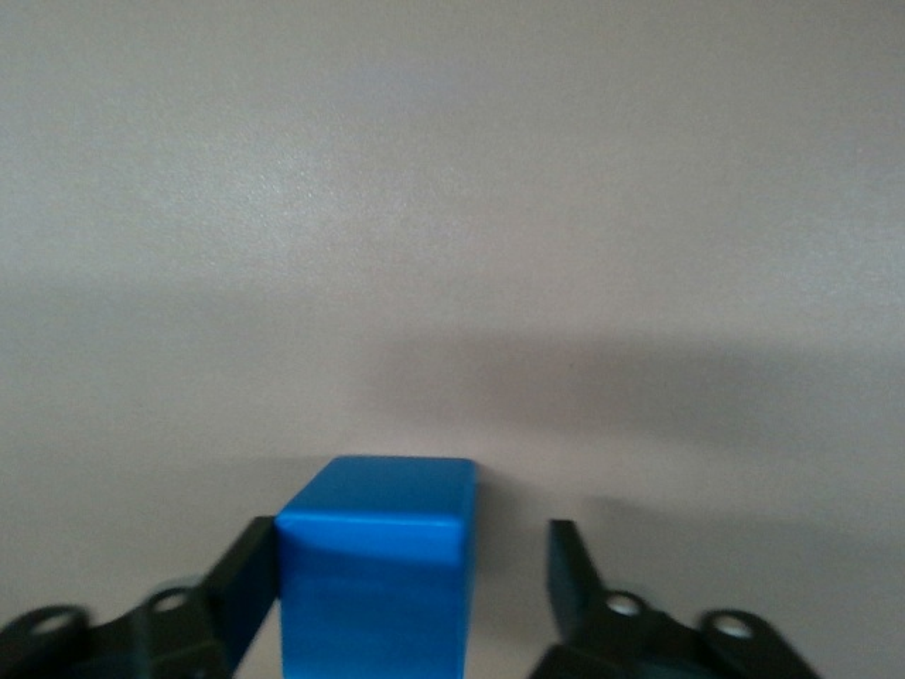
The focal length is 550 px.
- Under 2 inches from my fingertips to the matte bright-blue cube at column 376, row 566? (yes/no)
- Yes
